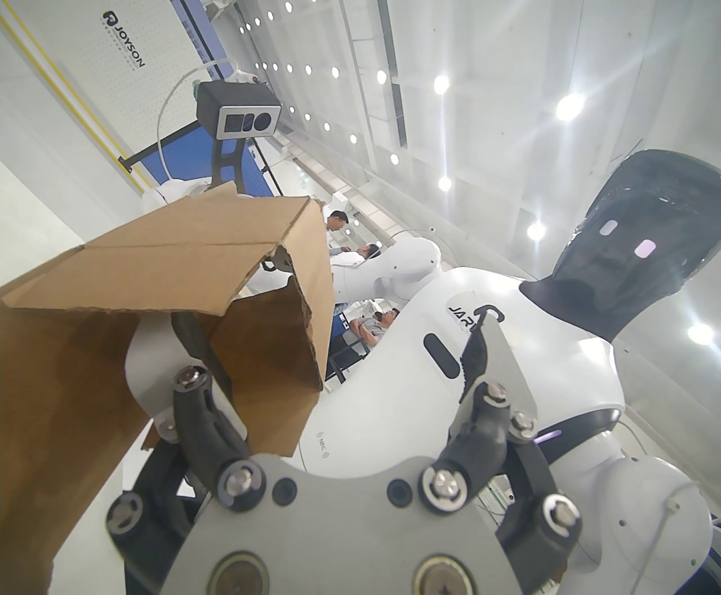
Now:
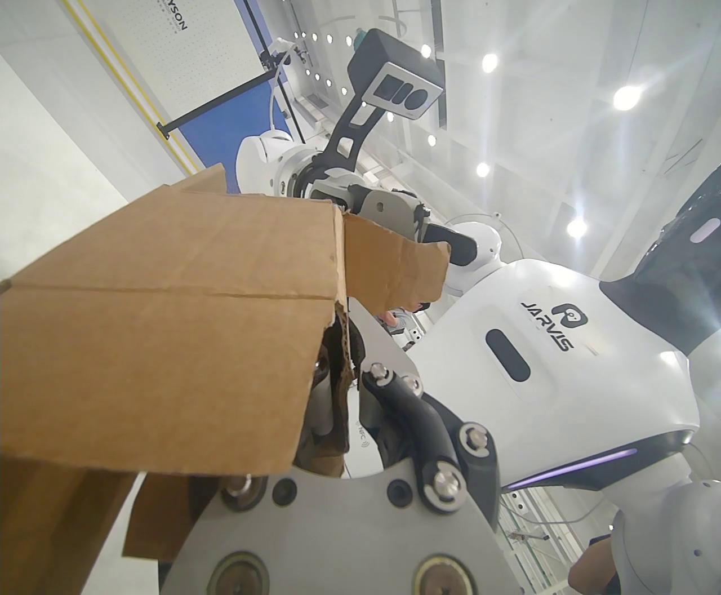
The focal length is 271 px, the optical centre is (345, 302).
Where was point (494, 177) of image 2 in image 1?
[456, 189]
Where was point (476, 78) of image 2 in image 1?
[430, 98]
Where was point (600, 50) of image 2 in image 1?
[540, 65]
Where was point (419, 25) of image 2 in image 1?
[373, 52]
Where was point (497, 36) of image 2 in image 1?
[447, 58]
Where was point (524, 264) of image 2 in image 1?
[458, 272]
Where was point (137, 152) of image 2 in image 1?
[100, 187]
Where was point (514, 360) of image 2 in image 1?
[447, 360]
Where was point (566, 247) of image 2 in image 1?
[527, 250]
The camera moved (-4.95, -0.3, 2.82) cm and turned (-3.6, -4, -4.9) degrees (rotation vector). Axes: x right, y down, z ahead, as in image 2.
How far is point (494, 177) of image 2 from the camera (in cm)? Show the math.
Match in image 1: (456, 189)
Lens distortion: small
Without the rotation = (456, 189) rotated by (3.6, 4, 4.9) degrees = (493, 176)
Parallax in x = 493 - 494 = -1 px, too small to triangulate
Estimated depth ≈ 460.5 cm
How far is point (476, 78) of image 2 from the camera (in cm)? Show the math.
Match in image 1: (430, 98)
Lens distortion: too large to triangulate
Estimated depth ≈ 401.7 cm
